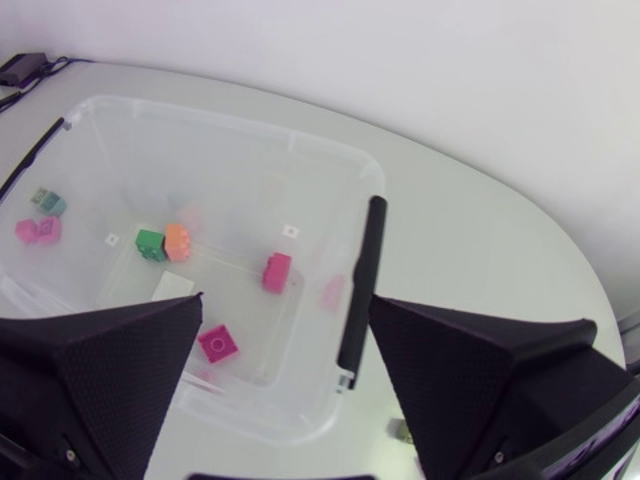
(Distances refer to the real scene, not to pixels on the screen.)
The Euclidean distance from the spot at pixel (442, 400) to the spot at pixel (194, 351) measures 282 millimetres.
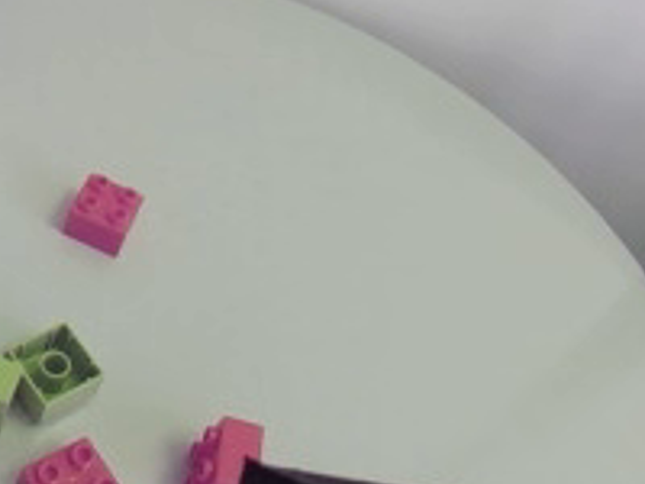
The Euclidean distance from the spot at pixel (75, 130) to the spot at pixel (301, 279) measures 159 millimetres.
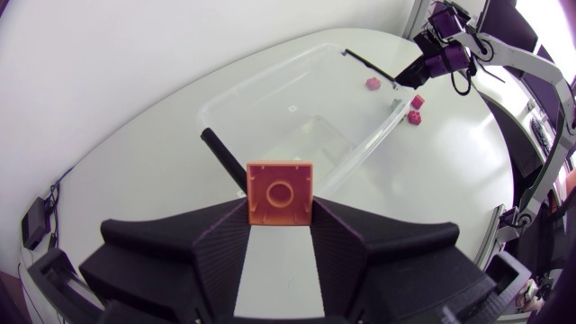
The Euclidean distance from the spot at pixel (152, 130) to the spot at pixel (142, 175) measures 129 millimetres.
